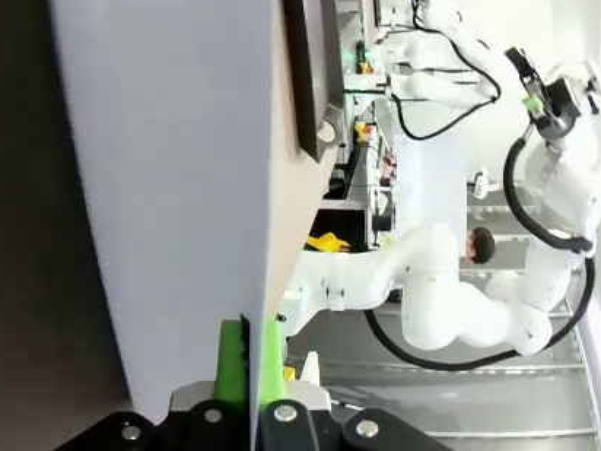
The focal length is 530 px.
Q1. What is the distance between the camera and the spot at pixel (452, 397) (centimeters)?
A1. 403.1 centimeters

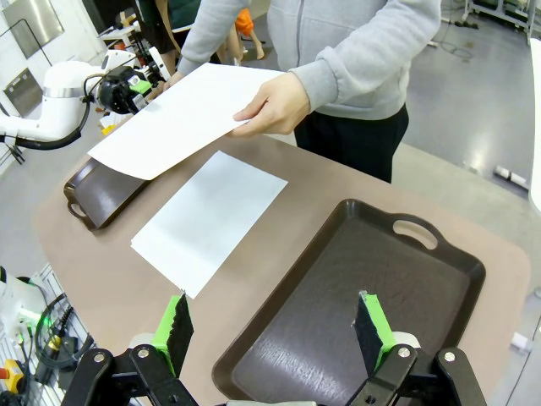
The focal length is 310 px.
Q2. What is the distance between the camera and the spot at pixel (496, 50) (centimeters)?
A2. 237.5 centimeters

